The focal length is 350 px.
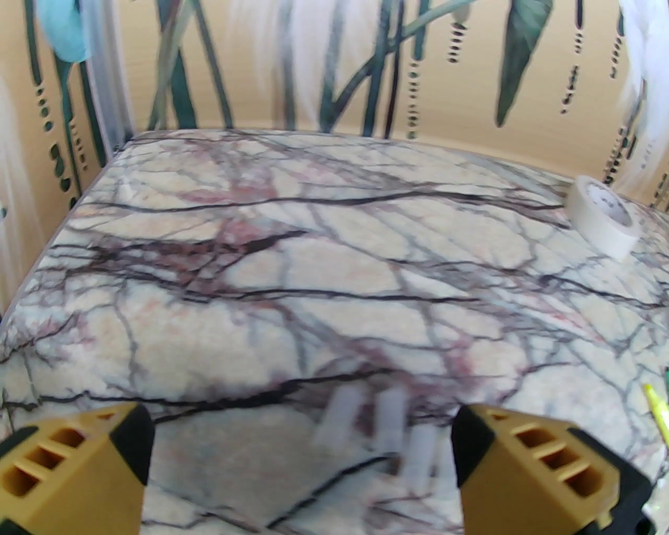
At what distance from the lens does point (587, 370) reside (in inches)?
7.07

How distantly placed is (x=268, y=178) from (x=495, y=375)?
0.827 ft

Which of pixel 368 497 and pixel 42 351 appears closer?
pixel 368 497

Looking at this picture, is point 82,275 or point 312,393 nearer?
point 312,393

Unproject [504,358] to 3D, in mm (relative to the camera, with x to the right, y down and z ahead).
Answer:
(132, 67, 193)

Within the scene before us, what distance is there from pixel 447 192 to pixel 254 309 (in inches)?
8.75

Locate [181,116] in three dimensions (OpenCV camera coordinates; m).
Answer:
(-0.166, -0.189, 0.423)

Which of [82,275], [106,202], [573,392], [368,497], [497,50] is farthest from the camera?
[497,50]

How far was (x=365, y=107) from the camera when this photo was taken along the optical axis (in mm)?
397

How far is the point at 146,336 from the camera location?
0.653 feet

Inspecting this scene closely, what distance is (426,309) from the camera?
0.221 meters

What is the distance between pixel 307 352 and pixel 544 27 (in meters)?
0.461

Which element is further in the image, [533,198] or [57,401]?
[533,198]

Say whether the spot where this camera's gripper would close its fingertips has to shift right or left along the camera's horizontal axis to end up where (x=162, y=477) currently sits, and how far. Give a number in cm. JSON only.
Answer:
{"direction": "left", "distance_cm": 6.7}

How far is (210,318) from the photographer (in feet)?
0.695

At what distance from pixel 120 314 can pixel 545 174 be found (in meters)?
0.503

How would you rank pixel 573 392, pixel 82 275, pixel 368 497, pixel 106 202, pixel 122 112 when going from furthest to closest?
pixel 122 112 → pixel 106 202 → pixel 82 275 → pixel 573 392 → pixel 368 497

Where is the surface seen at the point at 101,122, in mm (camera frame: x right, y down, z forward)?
(-279, -185, 392)

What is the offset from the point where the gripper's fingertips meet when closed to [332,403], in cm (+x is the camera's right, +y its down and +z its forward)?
(2.0, 3.3, 8.4)

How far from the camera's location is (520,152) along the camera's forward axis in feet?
1.328

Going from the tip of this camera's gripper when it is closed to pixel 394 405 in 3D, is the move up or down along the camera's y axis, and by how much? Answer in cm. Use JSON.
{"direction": "down", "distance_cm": 3.6}

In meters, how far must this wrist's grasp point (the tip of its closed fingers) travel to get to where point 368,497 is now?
0.095

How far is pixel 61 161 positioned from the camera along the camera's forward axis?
327 mm

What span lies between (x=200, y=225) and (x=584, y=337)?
329 mm

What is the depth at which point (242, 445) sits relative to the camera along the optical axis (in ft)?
0.515

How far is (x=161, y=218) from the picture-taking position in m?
0.277

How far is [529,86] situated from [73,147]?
23.16 inches
